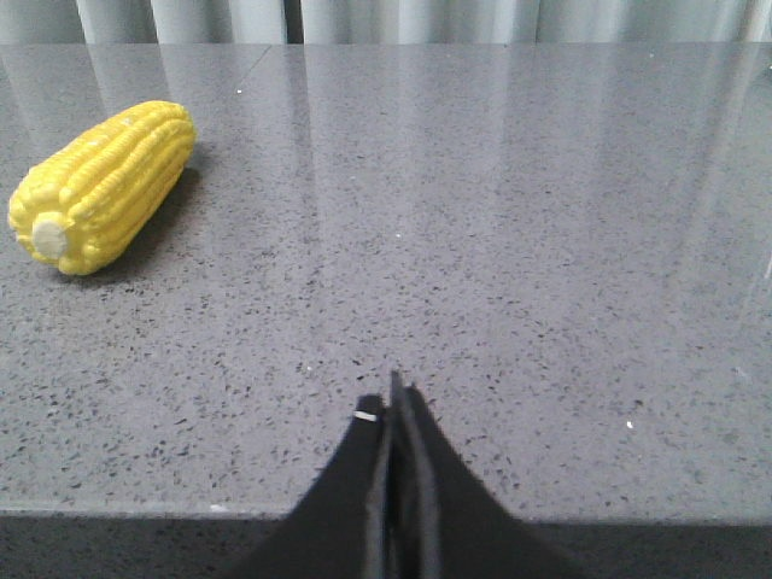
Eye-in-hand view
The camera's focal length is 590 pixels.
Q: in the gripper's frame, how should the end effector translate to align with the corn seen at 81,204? It needs 129mm to the left and 11mm up.
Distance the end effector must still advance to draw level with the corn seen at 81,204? 145mm in the pointing direction.
